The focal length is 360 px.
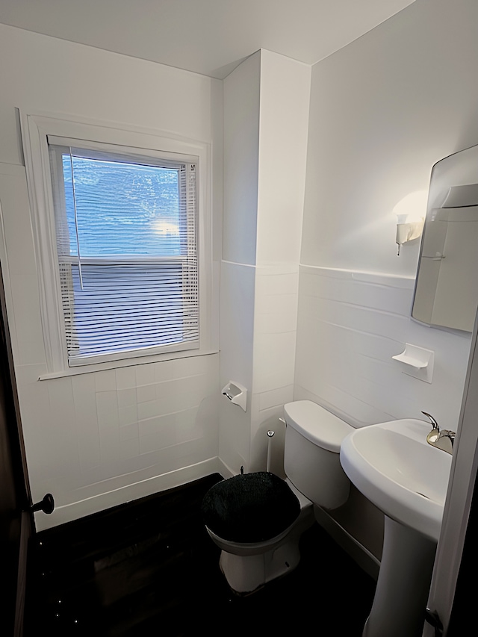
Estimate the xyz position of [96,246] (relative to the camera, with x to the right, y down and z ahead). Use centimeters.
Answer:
(-72, -37, 181)

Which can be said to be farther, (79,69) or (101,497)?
(101,497)

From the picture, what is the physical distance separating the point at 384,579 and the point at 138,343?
60.0 inches

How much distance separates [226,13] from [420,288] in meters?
1.30

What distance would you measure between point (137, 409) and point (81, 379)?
0.36m

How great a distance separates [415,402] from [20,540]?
145 cm

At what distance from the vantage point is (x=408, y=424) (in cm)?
138

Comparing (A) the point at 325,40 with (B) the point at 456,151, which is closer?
(B) the point at 456,151

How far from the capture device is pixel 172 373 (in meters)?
2.14

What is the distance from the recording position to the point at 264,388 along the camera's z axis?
6.59 feet

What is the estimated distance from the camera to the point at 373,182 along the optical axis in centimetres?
156

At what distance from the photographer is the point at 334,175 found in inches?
68.3

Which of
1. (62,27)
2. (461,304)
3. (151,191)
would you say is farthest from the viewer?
(151,191)

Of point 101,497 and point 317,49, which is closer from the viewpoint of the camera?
point 317,49

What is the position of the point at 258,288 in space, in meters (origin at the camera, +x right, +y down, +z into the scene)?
(0.10, -0.16, 1.88)

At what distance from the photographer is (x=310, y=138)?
1856 mm

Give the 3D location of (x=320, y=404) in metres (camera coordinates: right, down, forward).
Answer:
(0.44, 0.46, 1.93)

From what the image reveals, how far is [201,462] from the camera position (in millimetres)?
2350

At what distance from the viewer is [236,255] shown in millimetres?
1998

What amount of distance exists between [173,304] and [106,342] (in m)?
0.42

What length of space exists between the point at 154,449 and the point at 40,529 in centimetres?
68

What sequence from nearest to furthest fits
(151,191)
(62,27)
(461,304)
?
1. (461,304)
2. (62,27)
3. (151,191)

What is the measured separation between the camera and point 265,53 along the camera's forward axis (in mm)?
1658
